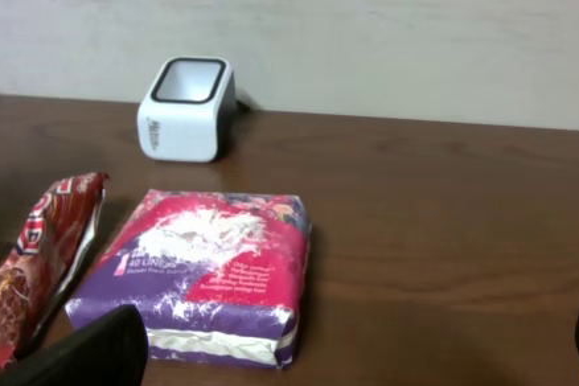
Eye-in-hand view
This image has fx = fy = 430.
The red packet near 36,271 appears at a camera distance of 279 mm.
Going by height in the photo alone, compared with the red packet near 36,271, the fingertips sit lower.
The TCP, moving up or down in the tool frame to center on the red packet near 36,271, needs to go 98 mm down.
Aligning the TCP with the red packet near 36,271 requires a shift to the left.
